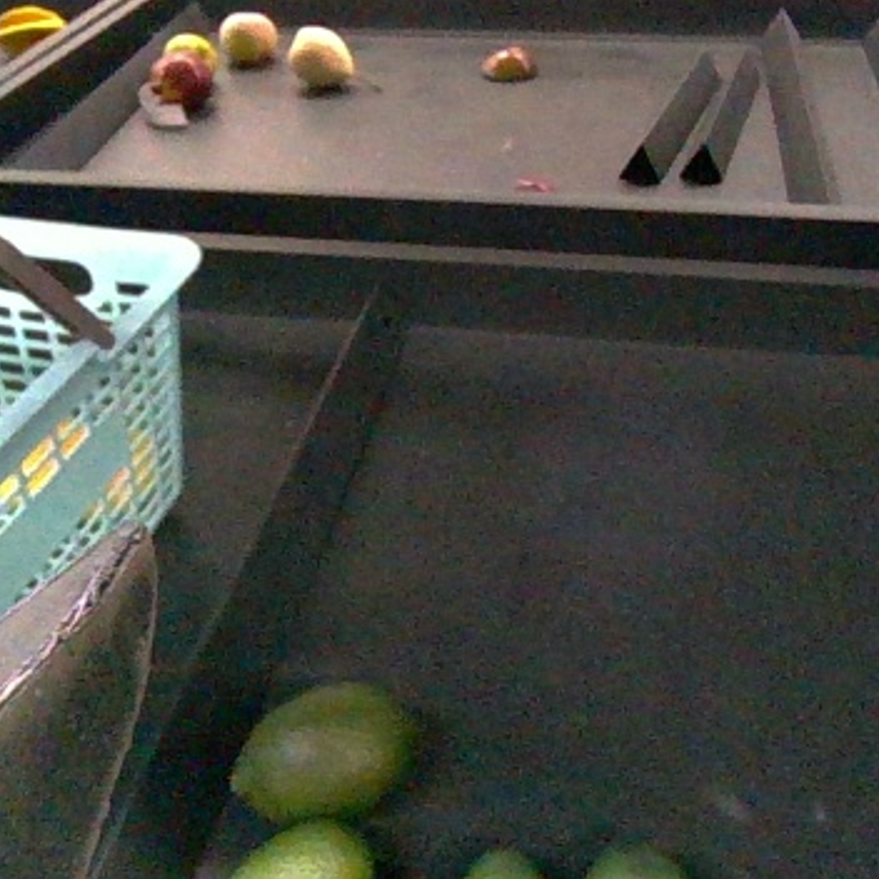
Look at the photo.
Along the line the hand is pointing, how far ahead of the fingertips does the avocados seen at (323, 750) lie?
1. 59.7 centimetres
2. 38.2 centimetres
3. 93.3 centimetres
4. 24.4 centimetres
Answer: 4.
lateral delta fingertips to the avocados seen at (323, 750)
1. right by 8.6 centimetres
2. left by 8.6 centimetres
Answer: 2.
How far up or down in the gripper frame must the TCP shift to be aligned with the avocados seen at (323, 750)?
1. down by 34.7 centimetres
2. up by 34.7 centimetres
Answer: 1.
